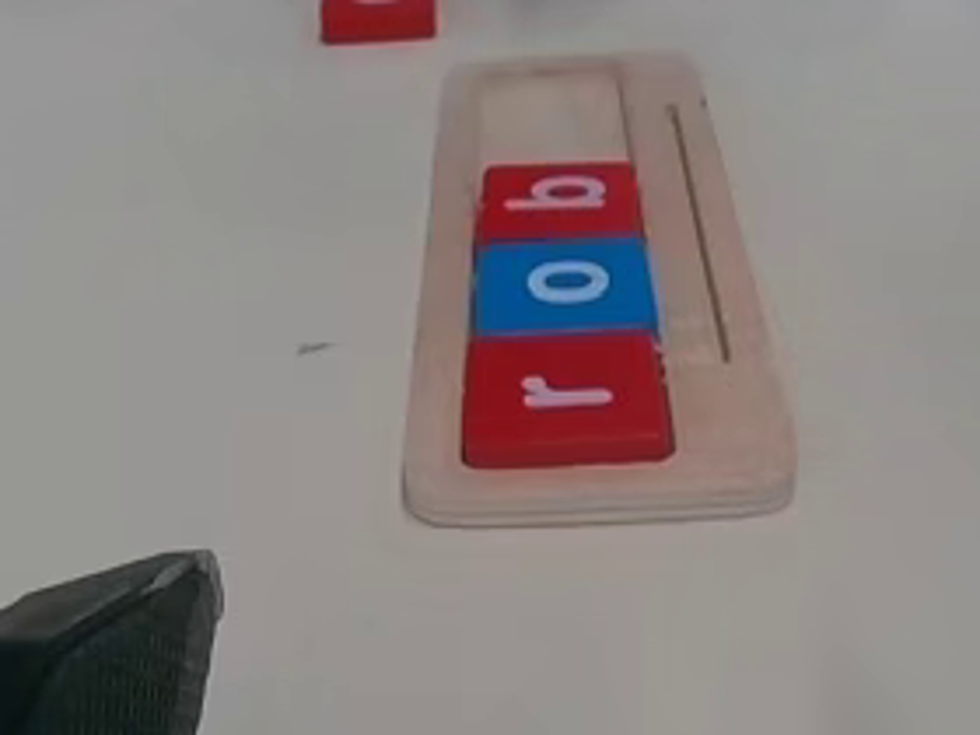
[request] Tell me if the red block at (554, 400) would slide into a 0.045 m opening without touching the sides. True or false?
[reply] true
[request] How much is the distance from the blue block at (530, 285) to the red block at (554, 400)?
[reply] 0.036 m
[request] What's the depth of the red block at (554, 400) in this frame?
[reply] 0.226 m
